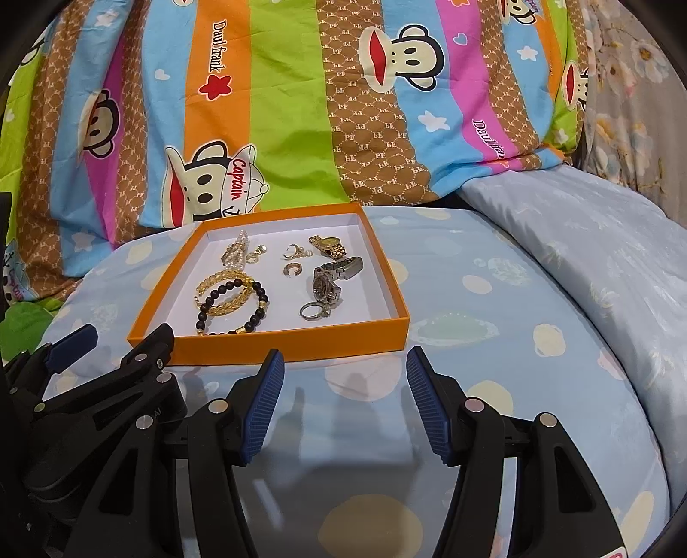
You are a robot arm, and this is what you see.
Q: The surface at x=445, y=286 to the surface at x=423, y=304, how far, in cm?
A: Around 3.4cm.
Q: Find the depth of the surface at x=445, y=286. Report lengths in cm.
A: Looks like 23.1cm.
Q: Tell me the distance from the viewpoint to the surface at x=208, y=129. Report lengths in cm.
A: Roughly 38.0cm from the viewpoint.
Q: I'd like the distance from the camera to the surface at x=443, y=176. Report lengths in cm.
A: 38.9cm.
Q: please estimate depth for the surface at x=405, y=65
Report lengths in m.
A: Roughly 0.402m from the viewpoint.
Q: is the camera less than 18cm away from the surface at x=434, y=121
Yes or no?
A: No.
